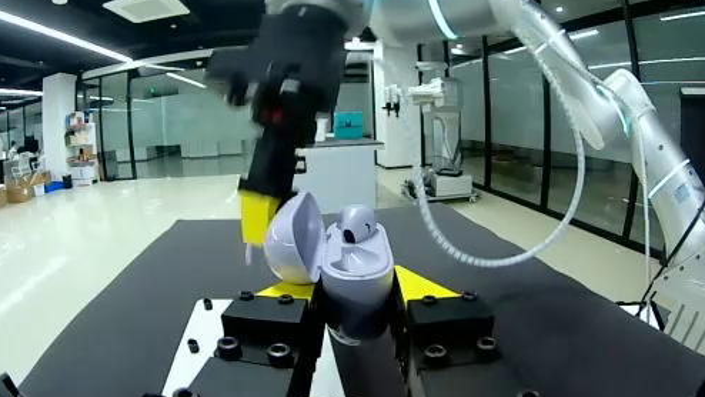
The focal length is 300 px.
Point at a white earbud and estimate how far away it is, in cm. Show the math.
Location: (357, 223)
Opposite edges: (351, 205), (363, 240)
Span in pixels = sqrt((363 - 351)^2 + (240 - 205)^2) = 37 px
True span: about 1.4 cm
Depth = focal length * true span / span in pixels = 300 * 1.4 / 37 = 11.4 cm
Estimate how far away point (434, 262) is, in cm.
44.0
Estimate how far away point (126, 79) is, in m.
4.216
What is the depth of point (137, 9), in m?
2.390
